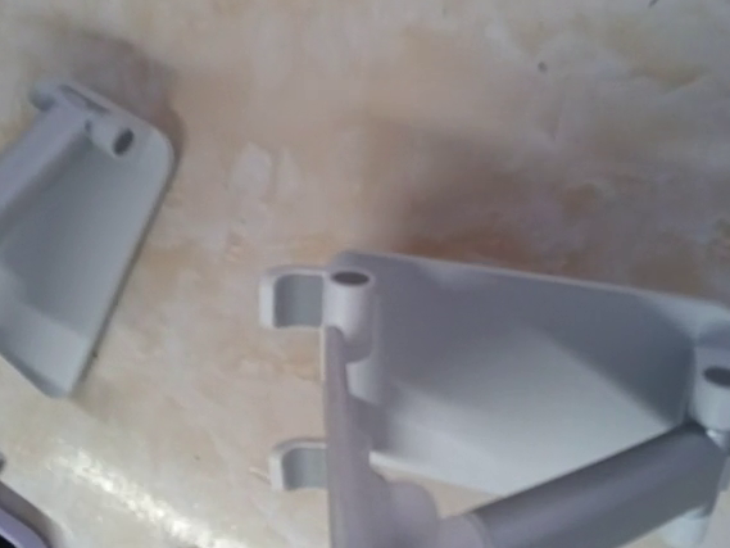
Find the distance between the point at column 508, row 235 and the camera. Around 0.187 meters.
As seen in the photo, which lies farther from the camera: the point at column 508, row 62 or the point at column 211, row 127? I think the point at column 211, row 127.
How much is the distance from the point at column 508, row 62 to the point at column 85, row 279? About 0.165 meters.
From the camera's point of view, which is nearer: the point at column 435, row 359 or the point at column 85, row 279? It's the point at column 435, row 359.
